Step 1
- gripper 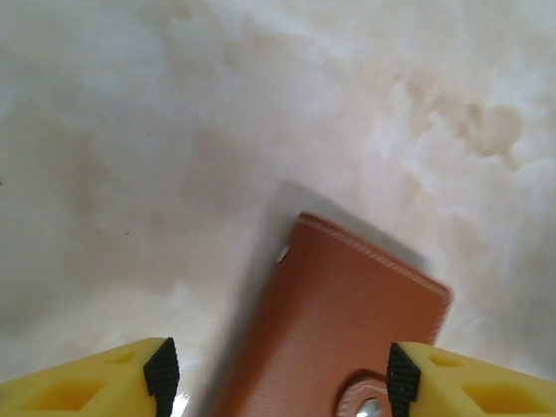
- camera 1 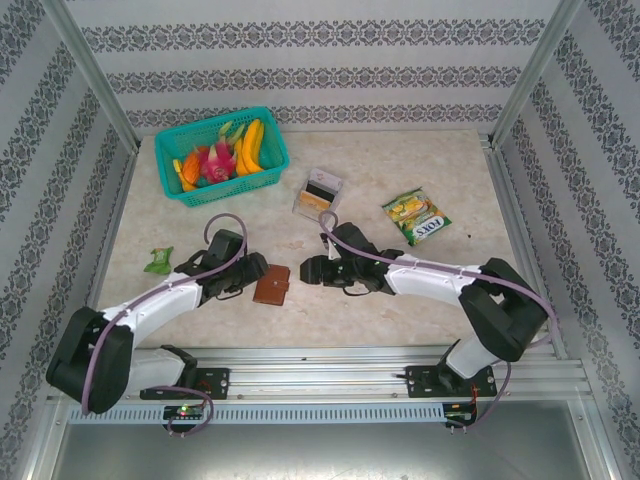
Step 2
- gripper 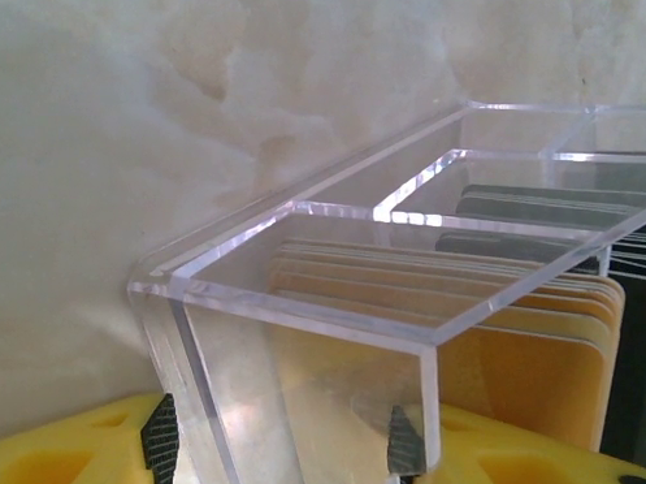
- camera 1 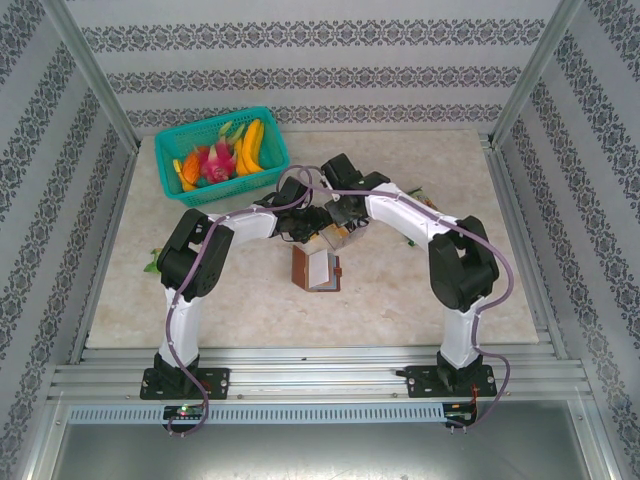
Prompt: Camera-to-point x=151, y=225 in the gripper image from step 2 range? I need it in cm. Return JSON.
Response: {"value_cm": 8.2}

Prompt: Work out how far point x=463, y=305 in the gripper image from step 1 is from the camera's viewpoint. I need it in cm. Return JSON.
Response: {"value_cm": 18.0}

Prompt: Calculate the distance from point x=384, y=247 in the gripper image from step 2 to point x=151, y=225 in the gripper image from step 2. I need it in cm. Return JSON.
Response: {"value_cm": 3.9}

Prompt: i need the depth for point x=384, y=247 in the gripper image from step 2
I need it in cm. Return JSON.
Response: {"value_cm": 8.9}

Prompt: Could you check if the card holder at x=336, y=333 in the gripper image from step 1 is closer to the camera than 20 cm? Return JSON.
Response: {"value": true}

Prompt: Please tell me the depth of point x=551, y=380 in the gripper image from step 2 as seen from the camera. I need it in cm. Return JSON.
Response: {"value_cm": 7.8}

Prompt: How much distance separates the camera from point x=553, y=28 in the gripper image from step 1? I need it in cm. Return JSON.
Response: {"value_cm": 19.3}

